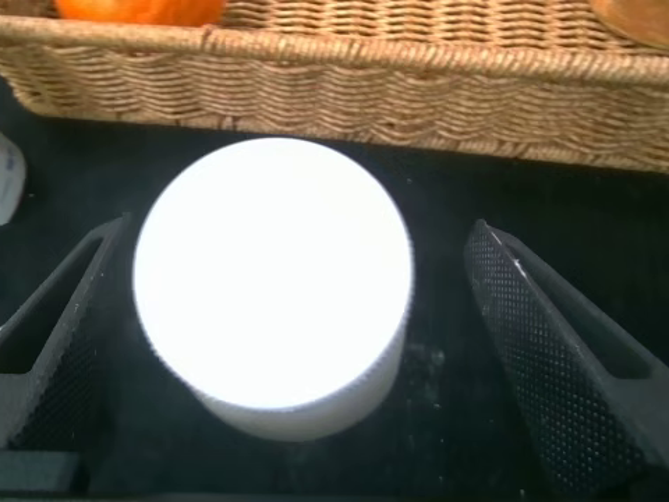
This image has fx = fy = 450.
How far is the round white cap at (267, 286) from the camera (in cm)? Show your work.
Actual size ≈ 4.1 cm
Opposite edges: (134, 264), (409, 310)
Size in pixels = √((409 - 134)² + (310 - 264)²) = 279 px
Distance = focal length · actual size / size in pixels = 450 · 4.1 / 279 = 6.6 cm
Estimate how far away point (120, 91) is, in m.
0.22
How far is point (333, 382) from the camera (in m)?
0.06
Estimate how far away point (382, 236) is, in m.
0.07
